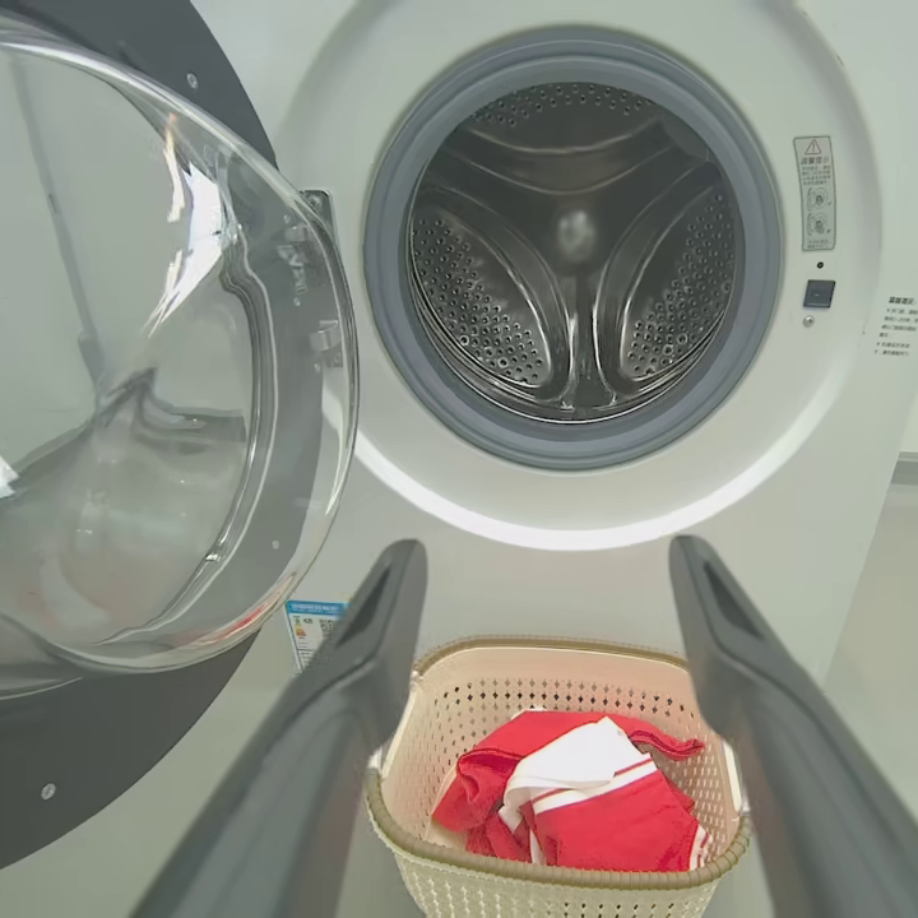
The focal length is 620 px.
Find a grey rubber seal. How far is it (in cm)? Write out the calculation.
Location: (562, 55)
Endpoints: (461, 435), (683, 64)
Apparent size = √((683 - 461)² + (435 - 64)²) = 432 px
Real size ≈ 32.7 cm
Depth = focal length × real size / apparent size = 620 × 32.7 / 432 = 46.9 cm
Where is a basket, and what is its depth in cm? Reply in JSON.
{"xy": [482, 680], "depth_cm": 61.1}
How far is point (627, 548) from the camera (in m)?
0.604
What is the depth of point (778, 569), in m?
0.607
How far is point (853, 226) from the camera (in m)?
0.447
